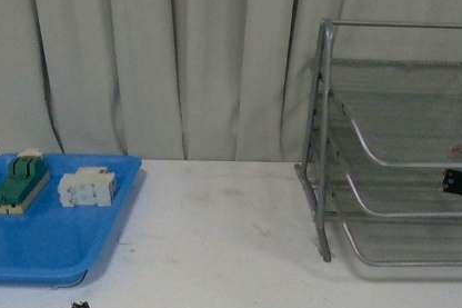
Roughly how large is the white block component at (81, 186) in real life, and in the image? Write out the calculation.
Actual size ≈ 8.3 cm
Endpoints: (58, 186), (114, 186)
Apparent size = 114 - 58 = 56 px
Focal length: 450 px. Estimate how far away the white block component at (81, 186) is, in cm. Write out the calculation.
Distance from the camera = focal length · actual size / apparent size = 450 · 8.3 / 56 = 66.7 cm
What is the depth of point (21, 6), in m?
0.63
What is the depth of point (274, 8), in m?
0.62
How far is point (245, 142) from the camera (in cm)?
73.1
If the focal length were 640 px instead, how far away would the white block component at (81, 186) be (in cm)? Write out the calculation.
Distance from the camera = focal length · actual size / apparent size = 640 · 8.3 / 56 = 94.9 cm
